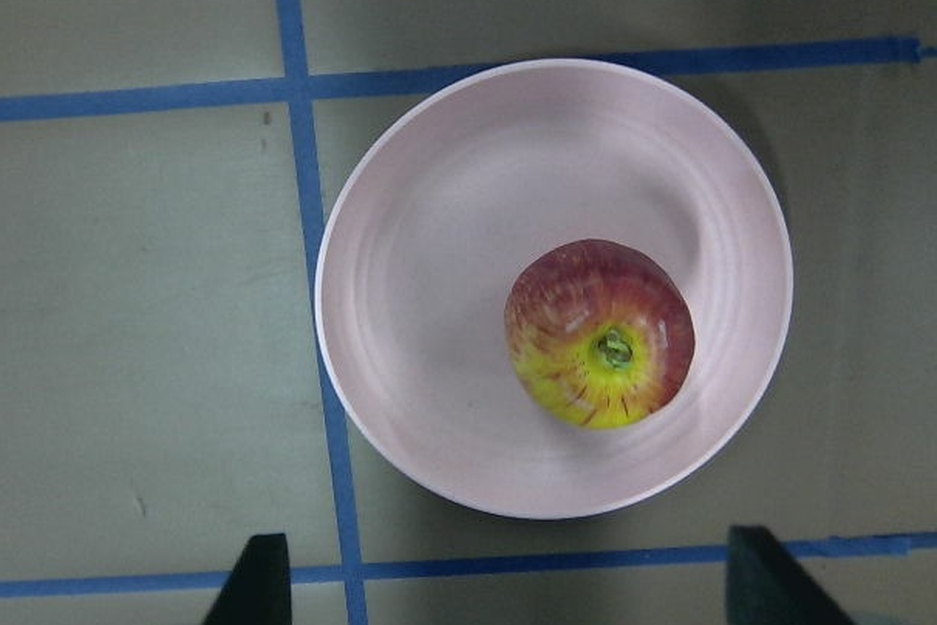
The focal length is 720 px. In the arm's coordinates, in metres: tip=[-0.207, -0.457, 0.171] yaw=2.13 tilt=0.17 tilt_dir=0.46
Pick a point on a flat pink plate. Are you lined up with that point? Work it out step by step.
Flat pink plate: at (412, 274)
Going straight down, the gripper lands at: (479, 316)
Error right in the picture ≈ -0.030 m
Error up in the picture ≈ 0.020 m
Picture right, in the arm's axes = (cos(yaw), sin(yaw)) = (cos(2.13), sin(2.13)) = (-0.531, 0.848)
Picture up, in the arm's axes = (-sin(yaw), cos(yaw)) = (-0.848, -0.531)
Move = error right × picture right + error up × picture up = -0.030 × (-0.531, 0.848) + 0.020 × (-0.848, -0.531) = (-0.001, -0.036) m
New position = tip + move = (-0.207, -0.457) + (-0.001, -0.036) = (-0.208, -0.493) m
Distance to move = √((-0.001)² + (-0.036)²) = 0.036 m
Lined up (within 0.02 m)? 0.036 ≥ 0.02, so no
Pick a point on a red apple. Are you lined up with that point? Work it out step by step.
Red apple: at (602, 334)
Going straight down, the gripper lands at: (479, 316)
Error right in the picture ≈ 0.042 m
Error up in the picture ≈ 0.014 m, after correcting for the viewing angle (in raw pixels, the point is below the landing spot)
Picture right, in the arm's axes = (cos(yaw), sin(yaw)) = (cos(2.13), sin(2.13)) = (-0.531, 0.848)
Picture up, in the arm's axes = (-sin(yaw), cos(yaw)) = (-0.848, -0.531)
Move = error right × picture right + error up × picture up = 0.042 × (-0.531, 0.848) + 0.014 × (-0.848, -0.531) = (-0.034, 0.028) m
New position = tip + move = (-0.207, -0.457) + (-0.034, 0.028) = (-0.241, -0.429) m
Distance to move = √((-0.034)² + 0.028²) = 0.044 m
Lined up (within 0.02 m)? 0.044 ≥ 0.02, so no
